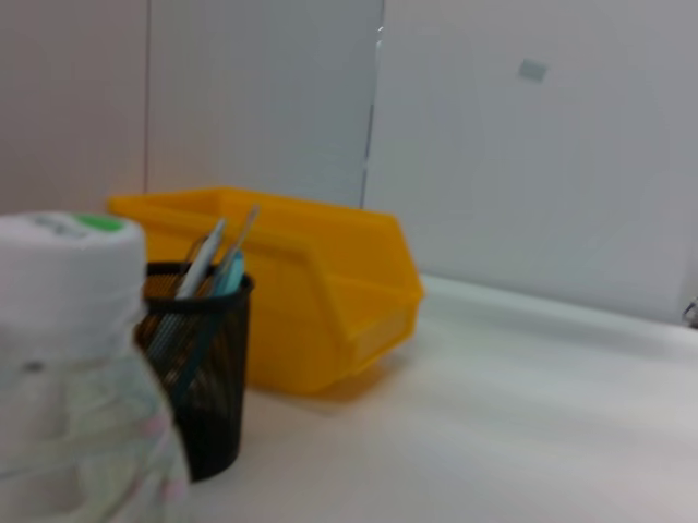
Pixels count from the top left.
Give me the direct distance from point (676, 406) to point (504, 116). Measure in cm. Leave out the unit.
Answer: 40.8
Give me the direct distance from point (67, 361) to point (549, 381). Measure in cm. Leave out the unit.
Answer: 48.6
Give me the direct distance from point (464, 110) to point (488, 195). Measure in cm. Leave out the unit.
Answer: 10.9
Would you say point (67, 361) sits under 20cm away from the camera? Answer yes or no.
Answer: yes
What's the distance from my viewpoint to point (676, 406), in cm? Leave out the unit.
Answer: 52.9
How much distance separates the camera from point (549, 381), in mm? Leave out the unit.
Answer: 554
